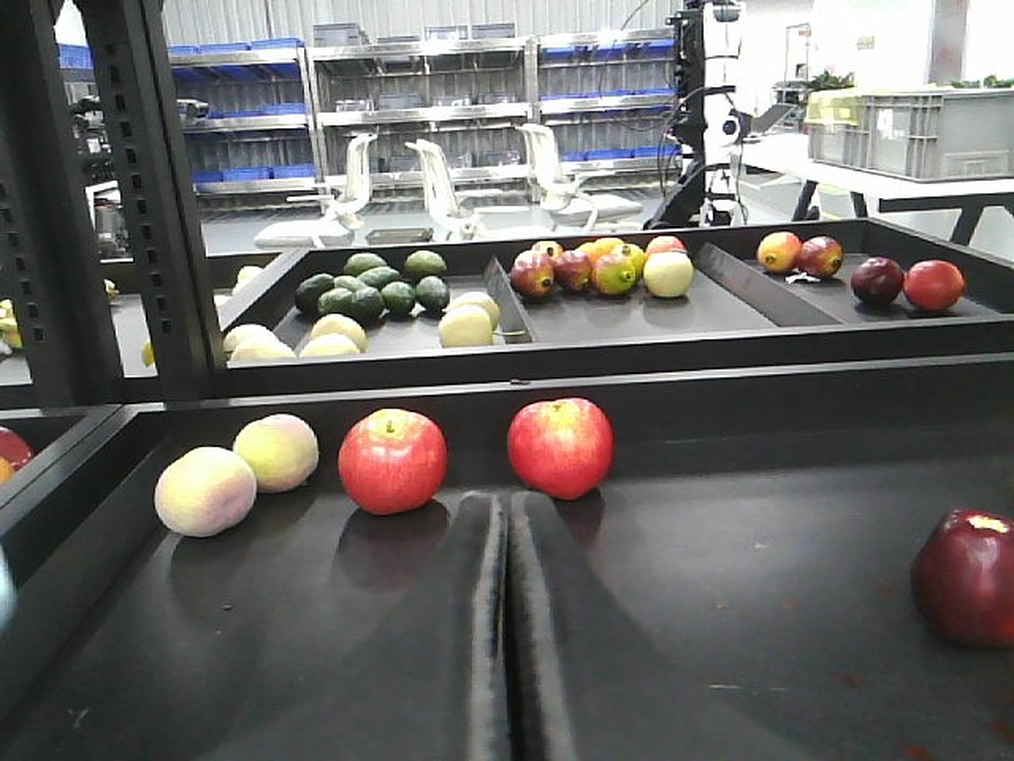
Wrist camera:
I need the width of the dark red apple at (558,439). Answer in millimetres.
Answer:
Roughly 94 mm
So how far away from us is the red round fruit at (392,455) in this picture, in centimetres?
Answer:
Roughly 68.1 cm
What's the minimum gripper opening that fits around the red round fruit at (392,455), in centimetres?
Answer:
Roughly 9.5 cm
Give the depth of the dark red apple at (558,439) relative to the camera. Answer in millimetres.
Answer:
Roughly 693 mm
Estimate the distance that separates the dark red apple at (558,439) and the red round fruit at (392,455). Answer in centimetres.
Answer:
Roughly 14.6 cm
